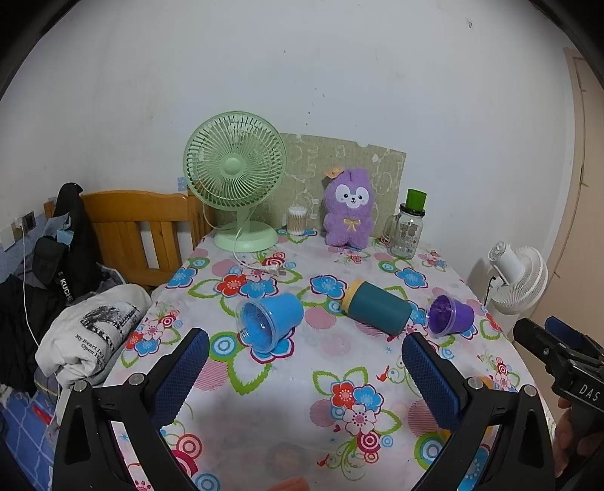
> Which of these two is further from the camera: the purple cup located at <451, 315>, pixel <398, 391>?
purple cup located at <451, 315>
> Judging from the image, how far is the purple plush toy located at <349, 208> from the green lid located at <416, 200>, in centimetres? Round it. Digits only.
18
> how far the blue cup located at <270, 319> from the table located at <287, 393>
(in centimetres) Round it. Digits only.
10
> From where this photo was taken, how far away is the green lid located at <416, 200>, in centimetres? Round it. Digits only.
53
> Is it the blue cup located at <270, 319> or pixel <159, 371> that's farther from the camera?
blue cup located at <270, 319>
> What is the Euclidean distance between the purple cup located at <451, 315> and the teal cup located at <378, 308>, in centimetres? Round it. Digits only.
13
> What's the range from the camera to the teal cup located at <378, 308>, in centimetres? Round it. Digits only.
34
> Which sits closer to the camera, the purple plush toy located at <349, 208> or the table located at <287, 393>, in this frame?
table
